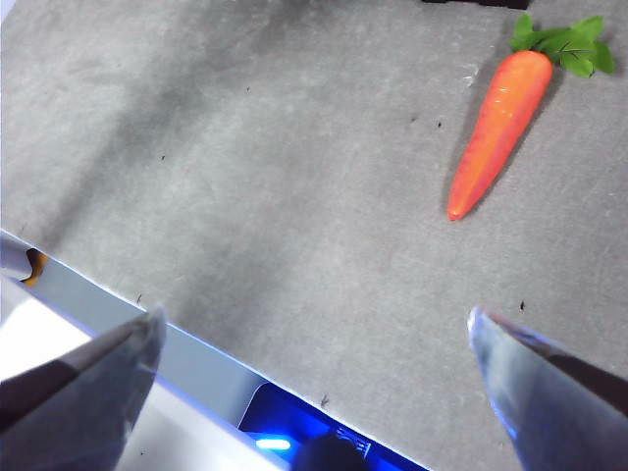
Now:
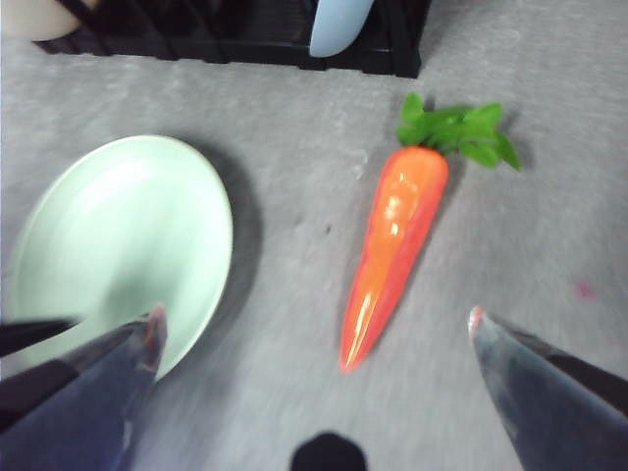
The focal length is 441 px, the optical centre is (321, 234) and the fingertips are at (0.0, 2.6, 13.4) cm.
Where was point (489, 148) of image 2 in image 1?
[586, 59]
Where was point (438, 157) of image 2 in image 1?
[545, 59]
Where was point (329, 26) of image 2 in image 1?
out of view
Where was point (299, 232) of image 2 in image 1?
[414, 126]
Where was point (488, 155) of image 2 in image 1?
[584, 65]
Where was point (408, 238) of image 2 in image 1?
[514, 121]
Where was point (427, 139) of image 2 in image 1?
[537, 44]
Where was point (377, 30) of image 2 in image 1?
out of view
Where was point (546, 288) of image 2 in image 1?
[624, 166]
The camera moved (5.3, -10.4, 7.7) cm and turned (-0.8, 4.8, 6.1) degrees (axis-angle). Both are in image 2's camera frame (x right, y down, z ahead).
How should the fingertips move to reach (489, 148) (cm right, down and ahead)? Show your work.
Same point in image 1: (586, 59)
Lens distortion: small
With the camera's turn undone = (586, 59) rotated by (0.8, -4.8, -6.1) degrees = (520, 35)
Parallax in y = 35 - 148 = -113 px
Pixels from centre = 35 - 234 = -199 px
Depth = (focal length * move down - pixels from centre * move ahead) / parallax = (441 * (-10.4) - (-199) * 7.7) / (-113) = (-4586.4 - (-1532.3)) / (-113) = -3054.1 / (-113) = 27.0 cm
Right of the camera = (x - centre x) * depth / focal length = (489 - 321) * 27.0 / 441 = 10.3 cm
Down from the camera = (y - centre y) * depth / focal length = (148 - 234) * 27.0 / 441 = -5.3 cm
From the fingertips = (right, down, depth) - fingertips = (10.3, -5.3, 27.0) - (0.0, 2.6, 13.4) = (10.3, -7.9, 13.6) cm
Would closing now pinch that exact spot? no
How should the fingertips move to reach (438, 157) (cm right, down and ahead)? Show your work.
Same point in image 1: (545, 59)
Lens distortion: small
With the camera's turn undone = (545, 59) rotated by (0.8, -4.8, -6.1) degrees = (482, 38)
Parallax in y = 38 - 157 = -119 px
Pixels from centre = 38 - 234 = -196 px
Depth = (focal length * move down - pixels from centre * move ahead) / parallax = (441 * (-10.4) - (-196) * 7.7) / (-119) = (-4586.4 - (-1509.2)) / (-119) = -3077.2 / (-119) = 25.9 cm
Right of the camera = (x - centre x) * depth / focal length = (438 - 321) * 25.9 / 441 = 6.9 cm
Down from the camera = (y - centre y) * depth / focal length = (157 - 234) * 25.9 / 441 = -4.5 cm
From the fingertips = (right, down, depth) - fingertips = (6.9, -4.5, 25.9) - (0.0, 2.6, 13.4) = (6.9, -7.1, 12.5) cm
Would closing now pinch that exact spot? no
